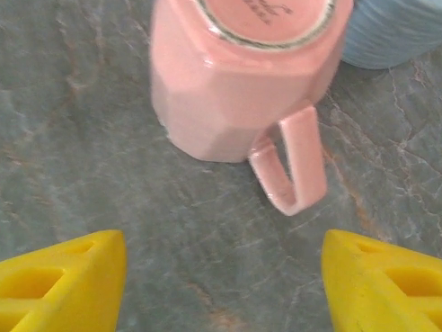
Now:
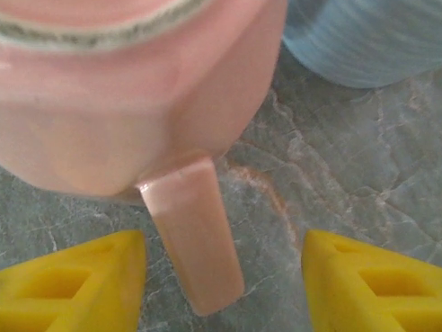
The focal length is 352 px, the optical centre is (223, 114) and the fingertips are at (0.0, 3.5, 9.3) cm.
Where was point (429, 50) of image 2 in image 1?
[426, 37]
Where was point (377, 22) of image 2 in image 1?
[389, 22]
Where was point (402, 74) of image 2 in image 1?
[407, 56]
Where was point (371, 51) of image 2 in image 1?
[385, 41]
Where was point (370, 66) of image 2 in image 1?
[384, 52]
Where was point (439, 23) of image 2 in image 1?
[430, 20]
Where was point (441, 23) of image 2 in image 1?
[431, 20]
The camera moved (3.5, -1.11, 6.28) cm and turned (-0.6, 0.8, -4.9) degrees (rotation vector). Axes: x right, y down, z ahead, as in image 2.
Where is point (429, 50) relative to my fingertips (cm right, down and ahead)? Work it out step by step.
In image 1: (426, 37)
Lens distortion: small
Without the rotation = (426, 37) rotated by (0.6, -0.8, 4.9) degrees = (426, 51)
Shift in x = 426 − 429 = -3 px, too small to triangulate
Estimated depth ≈ 12.3 cm
Right of the camera = (x − centre x) × depth ÷ focal length = (429 − 223) × 12.3 ÷ 352 = 7.2 cm
Down from the camera = (y − centre y) × depth ÷ focal length = (50 − 114) × 12.3 ÷ 352 = -2.2 cm
From the fingertips = (right, down, depth) − fingertips = (7.2, -2.2, 12.3) − (0.0, 3.5, 9.3) = (7.2, -5.7, 3.0) cm
Would closing now pinch that exact spot? no
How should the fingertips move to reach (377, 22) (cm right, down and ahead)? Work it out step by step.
In image 1: (389, 22)
Lens distortion: small
Without the rotation = (389, 22) rotated by (0.6, -0.8, 4.9) degrees = (391, 33)
Shift in x = 391 − 377 = 14 px
Pixels from centre = 391 − 223 = 168 px
Depth = (focal length × move right − pixels from centre × move ahead) ÷ shift = (352 × 3.5 − 168 × 6.28) ÷ 14 = (1232 − 1055.04) ÷ 14 = 176.96 ÷ 14 = 12.6 cm
Right of the camera = (x − centre x) × depth ÷ focal length = (377 − 223) × 12.6 ÷ 352 = 5.5 cm
Down from the camera = (y − centre y) × depth ÷ focal length = (22 − 114) × 12.6 ÷ 352 = -3.3 cm
From the fingertips = (right, down, depth) − fingertips = (5.5, -3.3, 12.6) − (0.0, 3.5, 9.3) = (5.5, -6.8, 3.3) cm
Would closing now pinch that exact spot? no
